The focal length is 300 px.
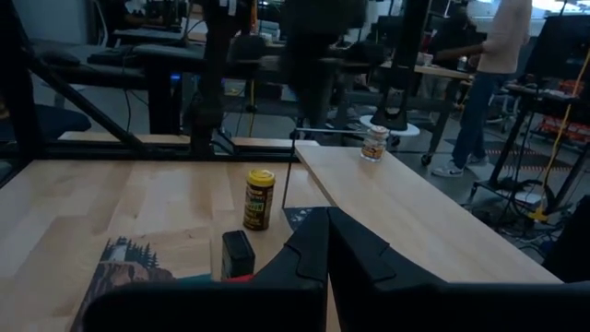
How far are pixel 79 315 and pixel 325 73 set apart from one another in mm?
404

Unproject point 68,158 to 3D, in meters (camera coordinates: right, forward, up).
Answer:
(-0.527, 0.684, 0.021)

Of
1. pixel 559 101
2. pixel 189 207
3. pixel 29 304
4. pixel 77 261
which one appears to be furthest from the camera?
pixel 559 101

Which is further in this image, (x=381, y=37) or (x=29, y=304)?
(x=381, y=37)

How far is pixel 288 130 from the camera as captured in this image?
10.925 ft

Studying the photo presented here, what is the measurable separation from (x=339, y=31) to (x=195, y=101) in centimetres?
49.7

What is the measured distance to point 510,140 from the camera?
2.639 metres

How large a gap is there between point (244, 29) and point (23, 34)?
17.02 inches

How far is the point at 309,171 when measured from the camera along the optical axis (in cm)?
49.4

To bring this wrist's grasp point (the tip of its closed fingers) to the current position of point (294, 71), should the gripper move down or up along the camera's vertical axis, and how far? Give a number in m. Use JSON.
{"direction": "up", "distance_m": 0.127}

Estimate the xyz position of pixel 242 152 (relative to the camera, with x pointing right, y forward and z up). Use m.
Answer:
(-0.152, 0.835, 0.041)

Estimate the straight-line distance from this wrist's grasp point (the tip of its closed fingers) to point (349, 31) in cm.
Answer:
24.6

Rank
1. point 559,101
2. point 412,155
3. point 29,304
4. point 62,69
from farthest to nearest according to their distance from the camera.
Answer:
point 412,155, point 559,101, point 62,69, point 29,304

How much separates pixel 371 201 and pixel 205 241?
271 millimetres

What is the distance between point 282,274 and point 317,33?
0.295m

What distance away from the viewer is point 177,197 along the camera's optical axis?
2.010ft

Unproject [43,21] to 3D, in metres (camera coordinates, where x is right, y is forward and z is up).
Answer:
(-3.426, 4.016, 1.961)

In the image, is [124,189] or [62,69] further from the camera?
[62,69]

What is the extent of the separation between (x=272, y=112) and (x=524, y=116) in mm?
2159

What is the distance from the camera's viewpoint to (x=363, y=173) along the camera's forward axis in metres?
0.498

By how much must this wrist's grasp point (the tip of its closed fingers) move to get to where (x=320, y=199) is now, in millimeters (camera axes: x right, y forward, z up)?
(41, 578, -55)

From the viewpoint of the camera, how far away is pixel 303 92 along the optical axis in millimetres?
355

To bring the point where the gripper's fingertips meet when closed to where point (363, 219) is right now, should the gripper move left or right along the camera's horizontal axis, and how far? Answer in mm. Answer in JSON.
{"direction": "right", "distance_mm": 71}

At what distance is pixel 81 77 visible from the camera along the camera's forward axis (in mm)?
982

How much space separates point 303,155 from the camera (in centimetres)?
53.5

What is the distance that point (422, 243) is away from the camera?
34.4 centimetres

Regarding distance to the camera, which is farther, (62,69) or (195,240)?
(62,69)
